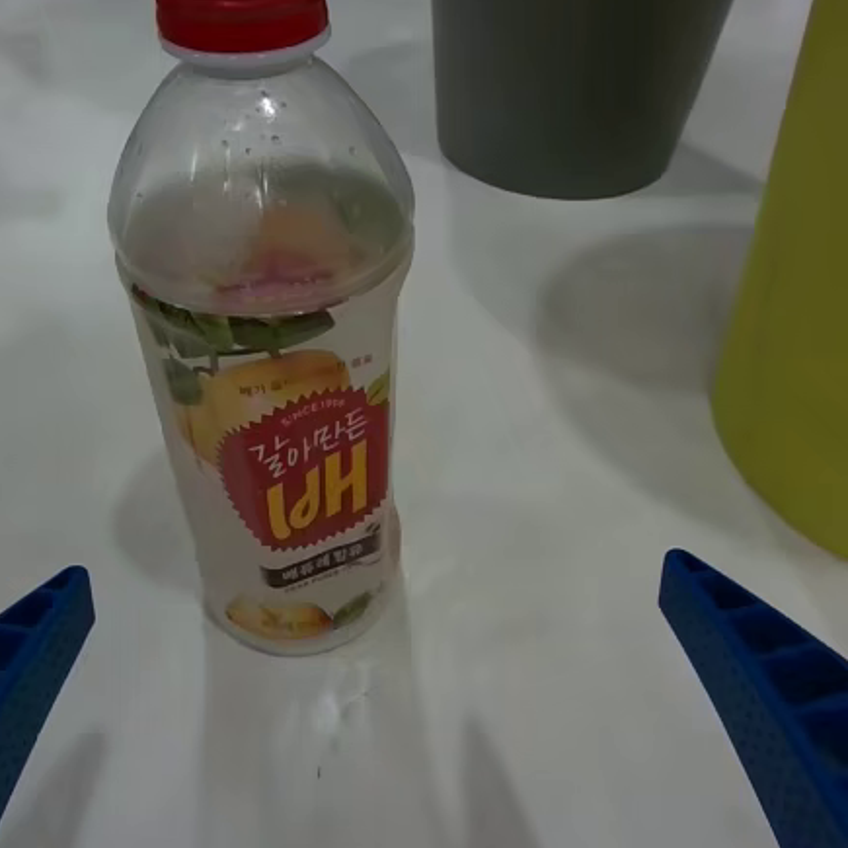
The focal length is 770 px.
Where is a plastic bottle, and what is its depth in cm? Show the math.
Position in the image: (273, 299)
Edges: (117, 269), (408, 269)
Size in the image = 408 - 117 = 291 px
Real size ~ 6.2 cm
Depth = focal length * real size / size in the image = 770 * 6.2 / 291 = 16.4 cm
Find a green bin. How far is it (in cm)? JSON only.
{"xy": [802, 361], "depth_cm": 25.6}
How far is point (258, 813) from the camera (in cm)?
21.2
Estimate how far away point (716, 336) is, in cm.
36.8
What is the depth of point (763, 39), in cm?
67.3
